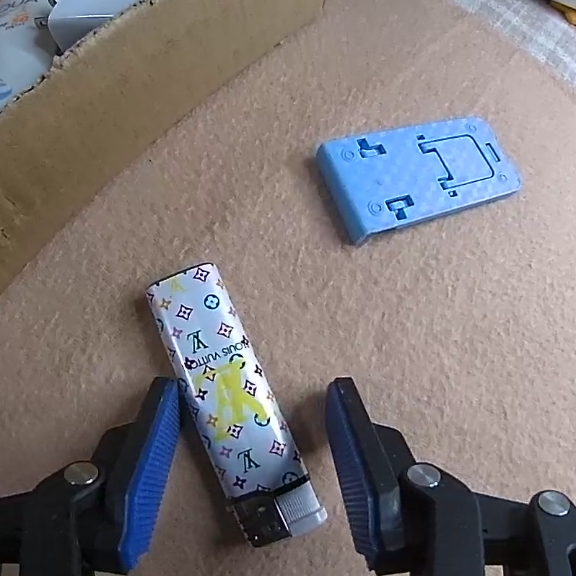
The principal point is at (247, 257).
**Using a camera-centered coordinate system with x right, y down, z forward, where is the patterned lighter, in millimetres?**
[-1, 43, 112]

